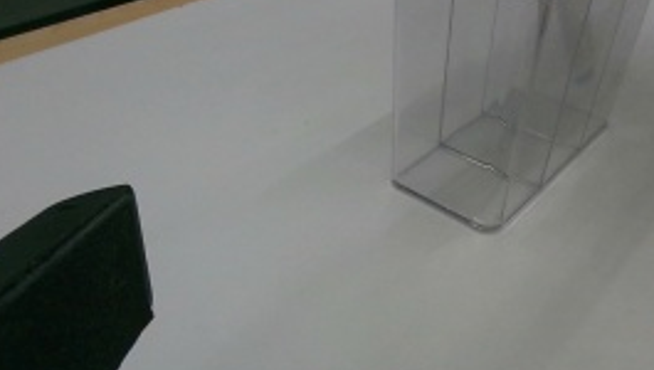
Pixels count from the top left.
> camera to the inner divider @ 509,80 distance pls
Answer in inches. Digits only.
7.6
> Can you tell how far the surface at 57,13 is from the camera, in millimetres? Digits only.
1692
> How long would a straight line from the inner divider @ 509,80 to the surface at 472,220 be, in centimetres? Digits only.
7.0
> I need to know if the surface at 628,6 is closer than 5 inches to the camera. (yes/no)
no
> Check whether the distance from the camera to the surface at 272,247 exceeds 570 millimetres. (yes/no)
no
